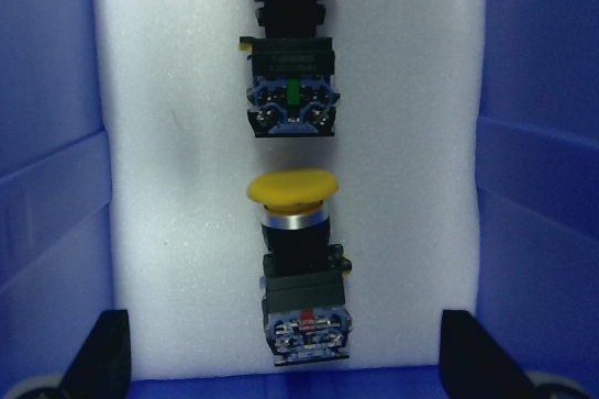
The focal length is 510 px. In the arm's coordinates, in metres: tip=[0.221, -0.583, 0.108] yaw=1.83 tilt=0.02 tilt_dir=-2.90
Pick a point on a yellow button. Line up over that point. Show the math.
Yellow button: pixel (285, 190)
Going straight down, the gripper lands at: (280, 263)
Error right in the picture ≈ 0.003 m
Error up in the picture ≈ 0.030 m
Picture right, in the arm's axes = (cos(yaw), sin(yaw)) = (cos(1.83), sin(1.83)) = (-0.256, 0.967)
Picture up, in the arm's axes = (-sin(yaw), cos(yaw)) = (-0.967, -0.256)
Move = error right * picture right + error up * picture up = 0.003 * (-0.256, 0.967) + 0.030 * (-0.967, -0.256) = (-0.030, -0.005) m
Target = tip + move = (0.221, -0.583) + (-0.030, -0.005) = (0.191, -0.588) m
Distance to move = sqrt((-0.030)^2 + (-0.005)^2) = 0.030 m
Lined up to begin with (within 0.02 m)? 0.030 >= 0.02, so no
